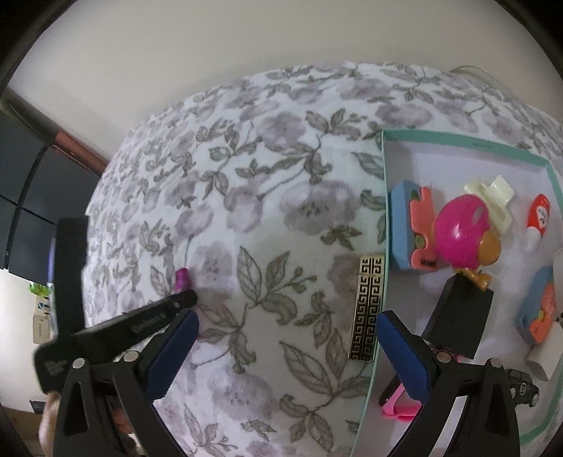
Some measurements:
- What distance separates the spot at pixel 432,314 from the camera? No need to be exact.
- Approximately 5 inches.
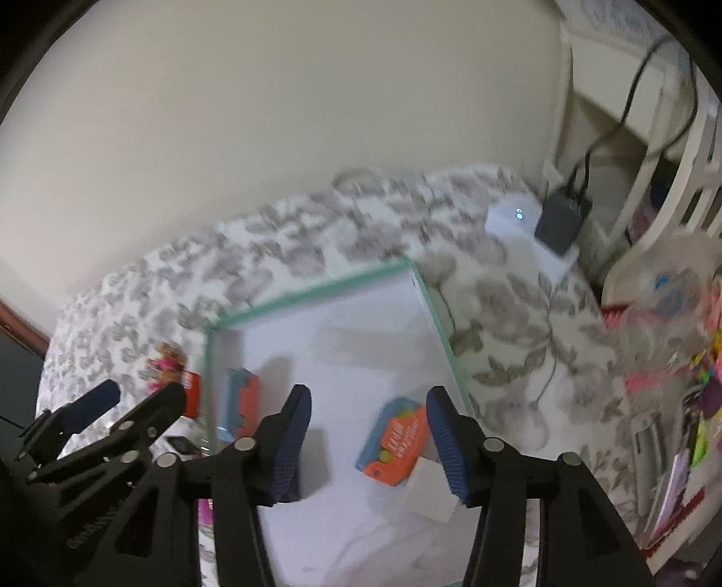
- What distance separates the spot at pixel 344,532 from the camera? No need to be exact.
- Approximately 7 inches.
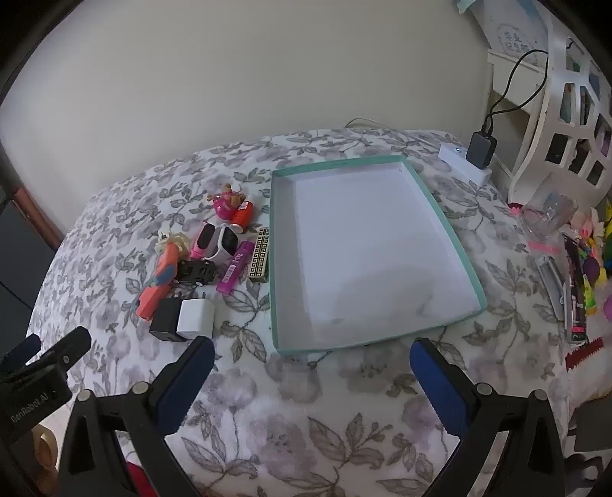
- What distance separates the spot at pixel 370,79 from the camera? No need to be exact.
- Approximately 16 inches.
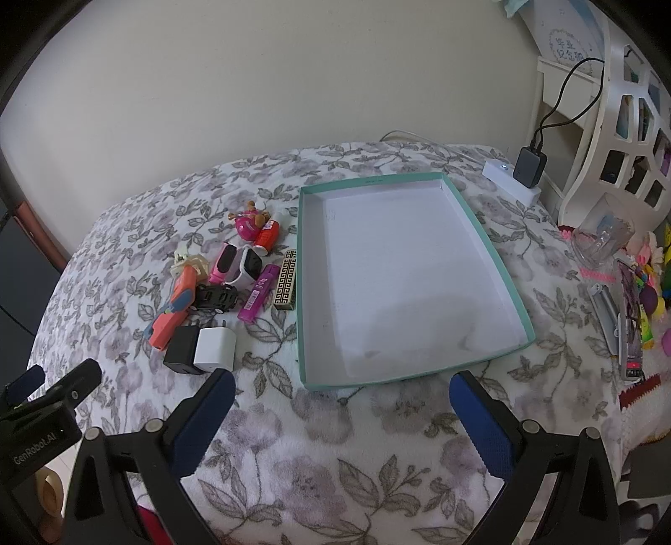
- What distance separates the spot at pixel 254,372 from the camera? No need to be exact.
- Approximately 10 inches.
